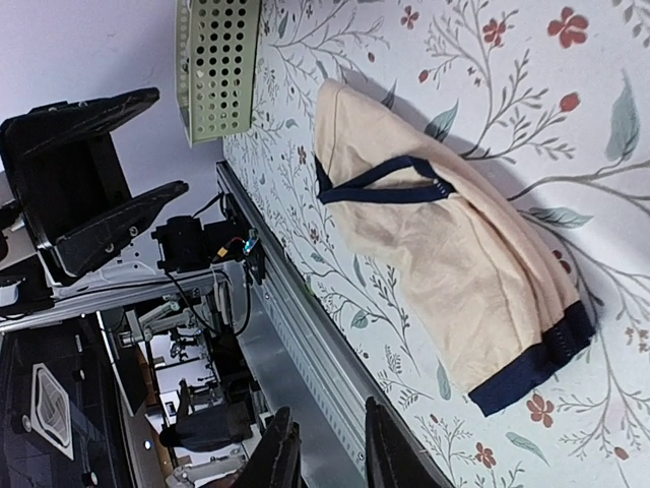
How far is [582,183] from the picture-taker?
10.4 centimetres

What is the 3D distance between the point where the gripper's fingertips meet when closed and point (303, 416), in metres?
0.489

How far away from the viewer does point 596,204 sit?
10.0 cm

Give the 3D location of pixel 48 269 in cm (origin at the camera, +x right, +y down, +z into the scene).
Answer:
(-15.7, 1.6, 15.1)

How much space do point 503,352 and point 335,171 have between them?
168mm

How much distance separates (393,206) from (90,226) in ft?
0.506

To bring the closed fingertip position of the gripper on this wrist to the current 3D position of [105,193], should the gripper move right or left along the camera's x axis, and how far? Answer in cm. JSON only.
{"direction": "left", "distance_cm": 13.3}

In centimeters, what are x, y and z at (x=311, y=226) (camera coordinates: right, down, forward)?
(-1.5, -1.5, 33.2)

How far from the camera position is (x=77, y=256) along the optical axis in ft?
0.466

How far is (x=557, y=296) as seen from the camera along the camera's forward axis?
11.0cm

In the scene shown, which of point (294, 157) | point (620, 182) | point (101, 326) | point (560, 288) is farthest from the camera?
point (101, 326)

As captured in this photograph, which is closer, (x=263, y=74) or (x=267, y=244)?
(x=263, y=74)

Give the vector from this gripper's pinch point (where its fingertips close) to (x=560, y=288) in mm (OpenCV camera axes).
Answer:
(90, -34, 20)

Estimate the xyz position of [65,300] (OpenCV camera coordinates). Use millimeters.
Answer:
(-644, 145, 679)

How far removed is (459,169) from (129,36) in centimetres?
62.7

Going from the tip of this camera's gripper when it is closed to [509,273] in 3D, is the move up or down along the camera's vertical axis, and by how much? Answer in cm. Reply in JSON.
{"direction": "up", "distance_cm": 4.0}

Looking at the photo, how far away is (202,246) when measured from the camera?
0.524 meters

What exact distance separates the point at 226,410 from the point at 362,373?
2.809 m

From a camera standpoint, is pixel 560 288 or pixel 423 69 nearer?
pixel 560 288

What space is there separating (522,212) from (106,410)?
18.633ft

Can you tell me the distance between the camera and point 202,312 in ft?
4.629

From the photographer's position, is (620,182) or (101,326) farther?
(101,326)

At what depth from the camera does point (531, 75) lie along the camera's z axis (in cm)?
11.1

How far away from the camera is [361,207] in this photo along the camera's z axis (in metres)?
0.198

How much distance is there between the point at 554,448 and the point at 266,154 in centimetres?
39.9

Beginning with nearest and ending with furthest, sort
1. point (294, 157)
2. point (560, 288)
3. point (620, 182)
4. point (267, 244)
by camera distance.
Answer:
point (620, 182), point (560, 288), point (294, 157), point (267, 244)

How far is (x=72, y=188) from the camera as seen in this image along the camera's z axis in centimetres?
15.6
